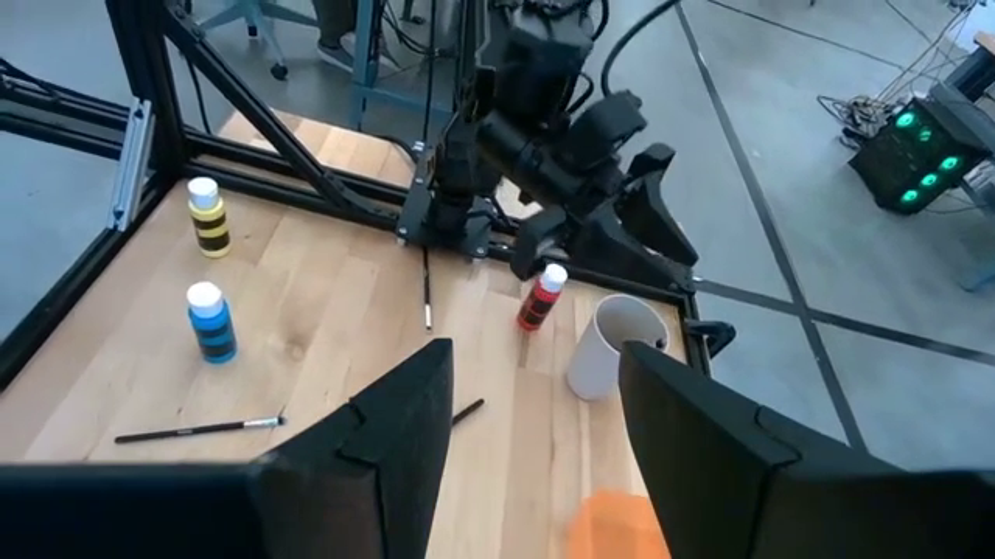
1. How far should the end effector advance along its axis to be level with the white cap seen at (205, 300)? I need it in inches. Roughly is fine. Digits only.
13
2. how far sideways is the white cap seen at (205, 300) from the tool tip
I need it in inches. Roughly is fine.
left by 11
